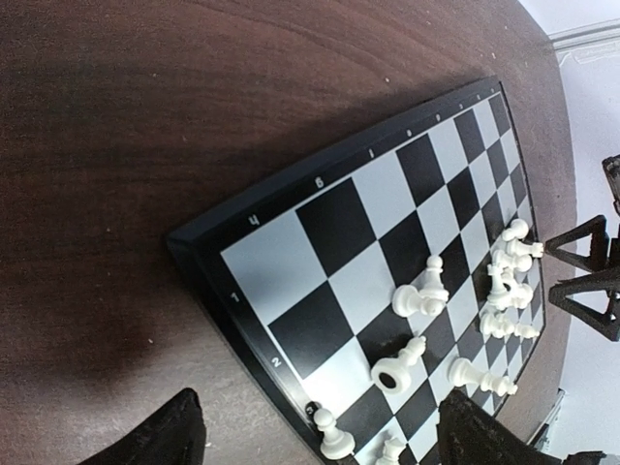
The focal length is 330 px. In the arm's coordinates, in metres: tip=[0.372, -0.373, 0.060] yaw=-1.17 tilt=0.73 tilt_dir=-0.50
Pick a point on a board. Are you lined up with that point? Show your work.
Board: at (295, 265)
Where the gripper would land if lowered straight down: (273, 376)
Offset right in the image: about 0.009 m
Offset up in the image: about 0.044 m
Image right, in the arm's axes = (cos(yaw), sin(yaw)) = (cos(-1.17), sin(-1.17)) = (0.390, -0.921)
Image up, in the arm's axes = (-sin(yaw), cos(yaw)) = (0.921, 0.390)
Move = offset right * image right + offset up * image up = 0.009 * (0.390, -0.921) + 0.044 * (0.921, 0.390) = (0.044, 0.009) m
New position = tip + move = (0.372, -0.373) + (0.044, 0.009) = (0.416, -0.364) m
Length of the move = sqrt(0.044^2 + 0.009^2) = 0.045 m
Lined up (within 0.02 m)? 0.045 >= 0.02, so no
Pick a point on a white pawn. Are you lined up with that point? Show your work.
White pawn: at (339, 443)
Where the gripper would land if lowered straight down: (273, 376)
Offset right in the image: about 0.032 m
Offset up in the image: about -0.043 m
Image right, in the arm's axes = (cos(yaw), sin(yaw)) = (cos(-1.17), sin(-1.17)) = (0.390, -0.921)
Image up, in the arm's axes = (-sin(yaw), cos(yaw)) = (0.921, 0.390)
Move = offset right * image right + offset up * image up = 0.032 * (0.390, -0.921) + (-0.043) * (0.921, 0.390) = (-0.027, -0.046) m
New position = tip + move = (0.372, -0.373) + (-0.027, -0.046) = (0.345, -0.419) m
Length of the move = sqrt((-0.027)^2 + (-0.046)^2) = 0.053 m
Lined up (within 0.02 m)? 0.053 >= 0.02, so no
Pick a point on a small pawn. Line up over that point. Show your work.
Small pawn: at (517, 232)
Where the gripper would land if lowered straight down: (273, 376)
Offset right in the image: about 0.198 m
Offset up in the image: about 0.062 m
Image right, in the arm's axes = (cos(yaw), sin(yaw)) = (cos(-1.17), sin(-1.17)) = (0.390, -0.921)
Image up, in the arm's axes = (-sin(yaw), cos(yaw)) = (0.921, 0.390)
Move = offset right * image right + offset up * image up = 0.198 * (0.390, -0.921) + 0.062 * (0.921, 0.390) = (0.134, -0.158) m
New position = tip + move = (0.372, -0.373) + (0.134, -0.158) = (0.506, -0.531) m
Length of the move = sqrt(0.134^2 + (-0.158)^2) = 0.207 m
Lined up already (within 0.02 m)? 0.207 >= 0.02, so no
